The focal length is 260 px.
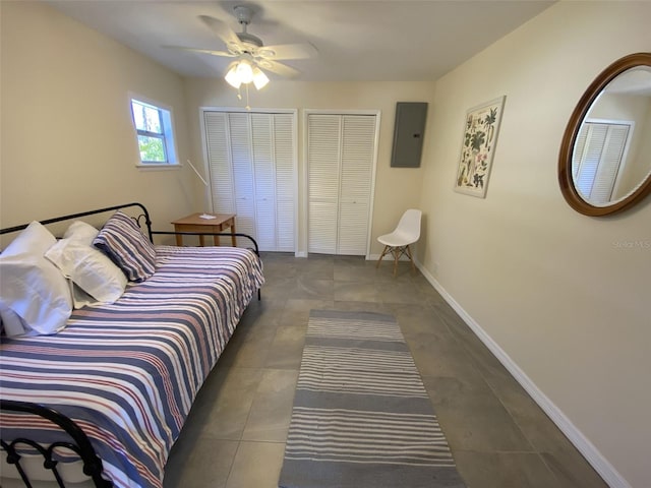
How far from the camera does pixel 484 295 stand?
2287 millimetres

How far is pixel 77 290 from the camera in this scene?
5.11 ft

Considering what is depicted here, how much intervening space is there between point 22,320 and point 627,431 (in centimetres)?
284

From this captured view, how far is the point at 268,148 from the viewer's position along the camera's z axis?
3723 millimetres

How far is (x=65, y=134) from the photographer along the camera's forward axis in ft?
6.39

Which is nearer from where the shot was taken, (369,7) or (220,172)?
(369,7)

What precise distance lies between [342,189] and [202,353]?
115 inches

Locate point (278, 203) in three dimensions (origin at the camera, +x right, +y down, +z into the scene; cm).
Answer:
(-71, -60, 396)

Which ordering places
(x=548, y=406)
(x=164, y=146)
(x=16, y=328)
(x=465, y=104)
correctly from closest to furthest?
(x=16, y=328), (x=548, y=406), (x=465, y=104), (x=164, y=146)

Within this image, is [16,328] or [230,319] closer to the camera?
[16,328]

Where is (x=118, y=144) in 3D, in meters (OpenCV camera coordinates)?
(-1.90, -0.91, 2.43)

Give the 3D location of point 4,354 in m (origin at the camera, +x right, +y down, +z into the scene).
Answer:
(-1.36, 0.47, 1.12)

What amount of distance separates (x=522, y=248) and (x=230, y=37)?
2.42 meters

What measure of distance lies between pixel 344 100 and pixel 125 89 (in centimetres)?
242

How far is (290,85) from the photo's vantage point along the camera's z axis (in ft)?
11.4

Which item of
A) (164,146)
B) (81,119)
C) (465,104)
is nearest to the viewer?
(81,119)

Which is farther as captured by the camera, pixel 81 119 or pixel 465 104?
pixel 465 104

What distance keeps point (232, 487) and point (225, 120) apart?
3.82 metres

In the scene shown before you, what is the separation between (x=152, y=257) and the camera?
2076 millimetres

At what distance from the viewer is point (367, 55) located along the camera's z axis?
101 inches

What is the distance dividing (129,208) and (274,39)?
208cm

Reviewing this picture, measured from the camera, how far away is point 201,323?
1517mm

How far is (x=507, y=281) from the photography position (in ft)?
6.61
